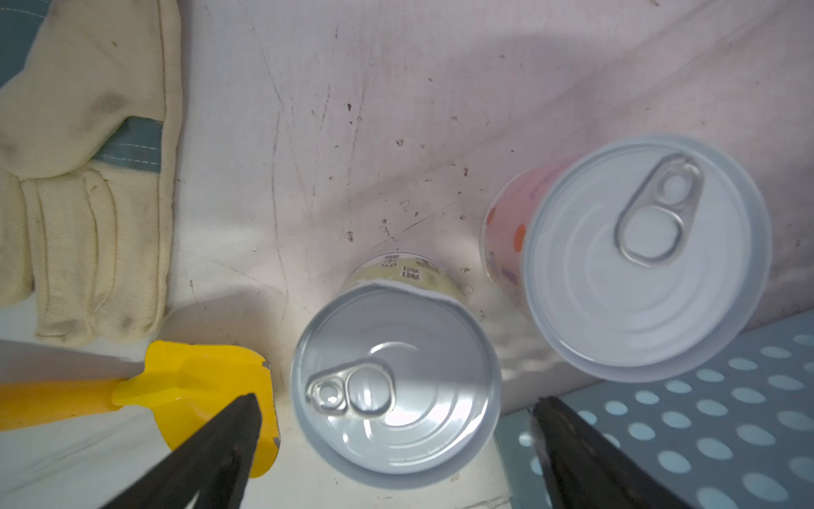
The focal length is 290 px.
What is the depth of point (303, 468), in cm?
17.8
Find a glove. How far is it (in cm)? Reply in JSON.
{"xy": [88, 176], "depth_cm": 14.5}
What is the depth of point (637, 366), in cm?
9.7
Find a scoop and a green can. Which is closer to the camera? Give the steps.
Scoop: at (198, 387), depth ≈ 16.6 cm
Green can: at (397, 383), depth ≈ 10.2 cm
Depths: 10.2 < 16.6
Answer: green can
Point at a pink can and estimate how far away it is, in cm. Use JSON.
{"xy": [642, 260], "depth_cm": 9.2}
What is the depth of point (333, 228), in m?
0.155
